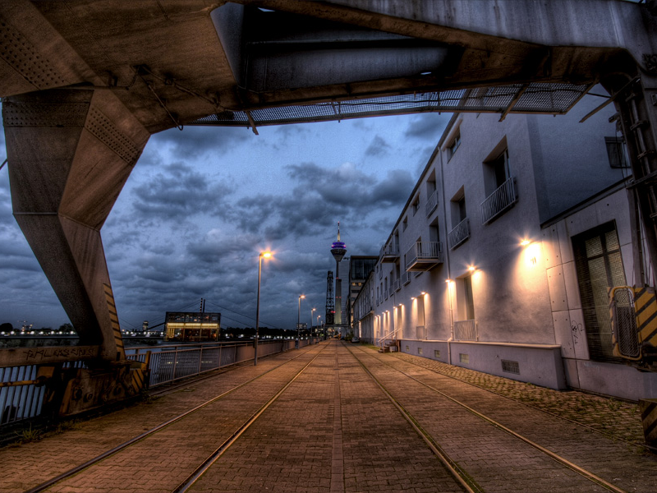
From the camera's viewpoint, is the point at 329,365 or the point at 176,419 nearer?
the point at 176,419

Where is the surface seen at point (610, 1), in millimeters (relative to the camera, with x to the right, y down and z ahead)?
(5443, -4718, 6053)

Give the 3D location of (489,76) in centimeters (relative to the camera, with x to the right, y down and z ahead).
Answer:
(345, -361, 679)

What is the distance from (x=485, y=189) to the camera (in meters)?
14.3

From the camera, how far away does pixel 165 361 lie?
37.8 feet

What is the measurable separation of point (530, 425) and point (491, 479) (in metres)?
2.82

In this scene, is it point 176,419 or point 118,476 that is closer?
point 118,476

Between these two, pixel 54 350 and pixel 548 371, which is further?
pixel 548 371

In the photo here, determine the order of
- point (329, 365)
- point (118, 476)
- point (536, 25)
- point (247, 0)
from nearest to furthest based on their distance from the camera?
point (118, 476), point (247, 0), point (536, 25), point (329, 365)

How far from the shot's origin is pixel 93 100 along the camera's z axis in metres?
6.23

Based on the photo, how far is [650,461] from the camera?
415 cm

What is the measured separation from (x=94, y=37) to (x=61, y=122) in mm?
1868

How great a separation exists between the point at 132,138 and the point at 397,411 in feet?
28.2

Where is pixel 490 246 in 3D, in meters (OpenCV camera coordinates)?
(6.99, 0.02, 13.70)

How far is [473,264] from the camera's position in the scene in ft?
50.3

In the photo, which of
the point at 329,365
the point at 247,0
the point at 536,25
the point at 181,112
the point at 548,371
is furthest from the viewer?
the point at 329,365

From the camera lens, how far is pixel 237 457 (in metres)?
4.79

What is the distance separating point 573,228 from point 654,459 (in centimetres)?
636

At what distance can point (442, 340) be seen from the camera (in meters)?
18.8

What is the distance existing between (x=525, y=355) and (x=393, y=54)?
10.0 metres

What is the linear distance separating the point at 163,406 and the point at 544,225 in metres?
12.1

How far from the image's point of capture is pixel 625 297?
217 inches

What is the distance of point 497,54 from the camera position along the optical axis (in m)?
6.24
